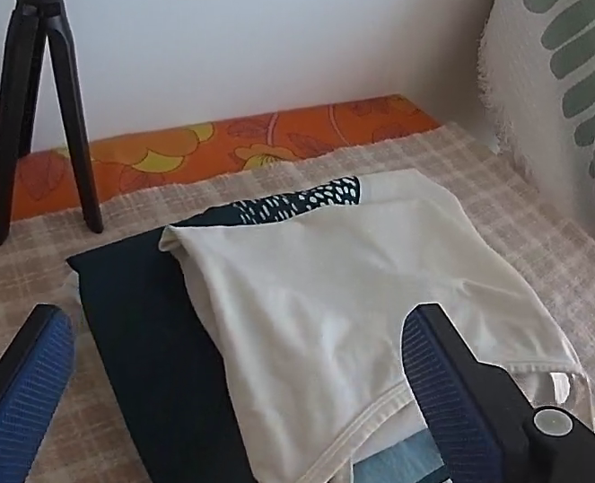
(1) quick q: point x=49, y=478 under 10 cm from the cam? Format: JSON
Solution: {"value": false}
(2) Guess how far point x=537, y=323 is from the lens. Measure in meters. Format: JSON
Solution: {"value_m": 0.325}
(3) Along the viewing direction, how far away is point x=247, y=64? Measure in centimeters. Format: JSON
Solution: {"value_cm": 50.3}
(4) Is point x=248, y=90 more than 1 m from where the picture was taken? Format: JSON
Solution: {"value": false}
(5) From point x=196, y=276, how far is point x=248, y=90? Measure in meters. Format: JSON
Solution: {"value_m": 0.303}
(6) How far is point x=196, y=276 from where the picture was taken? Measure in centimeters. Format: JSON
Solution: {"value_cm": 27.9}
